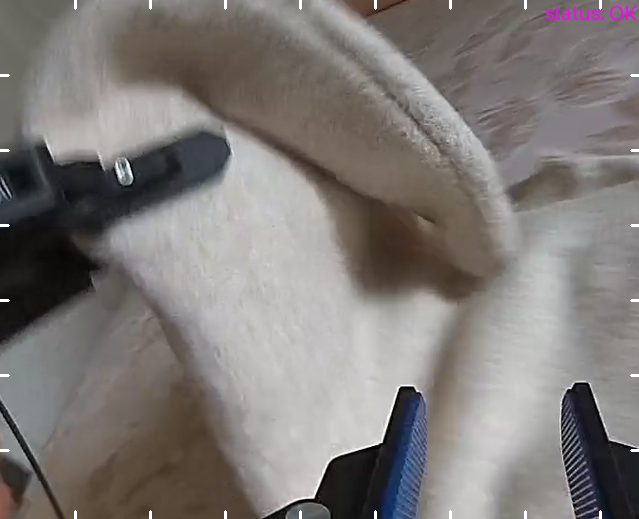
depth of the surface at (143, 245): 20 cm
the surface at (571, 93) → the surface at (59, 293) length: 40 cm
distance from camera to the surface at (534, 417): 23 cm
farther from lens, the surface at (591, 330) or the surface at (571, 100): the surface at (571, 100)
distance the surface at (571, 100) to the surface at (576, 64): 6 cm
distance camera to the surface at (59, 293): 18 cm
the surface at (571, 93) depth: 42 cm
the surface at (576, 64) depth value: 45 cm
